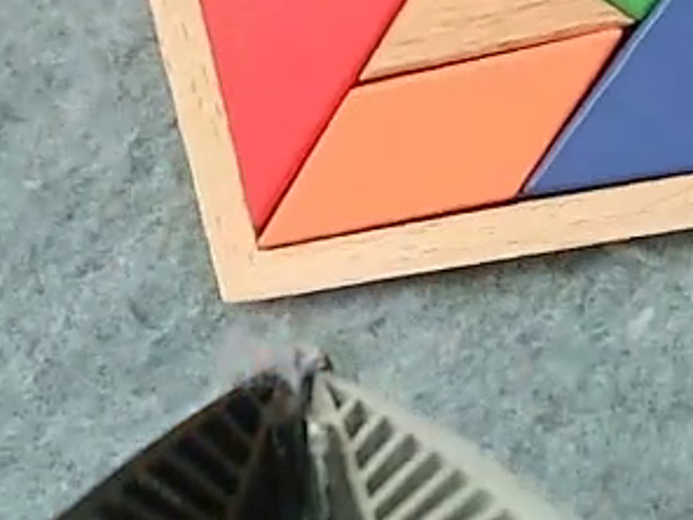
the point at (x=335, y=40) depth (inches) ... 7.4
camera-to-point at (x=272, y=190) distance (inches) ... 7.7
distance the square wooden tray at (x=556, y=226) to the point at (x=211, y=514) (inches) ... 4.1
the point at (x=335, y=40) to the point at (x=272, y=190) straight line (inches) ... 1.2
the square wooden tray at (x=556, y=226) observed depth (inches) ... 7.5
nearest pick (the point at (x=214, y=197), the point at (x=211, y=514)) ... point at (x=211, y=514)
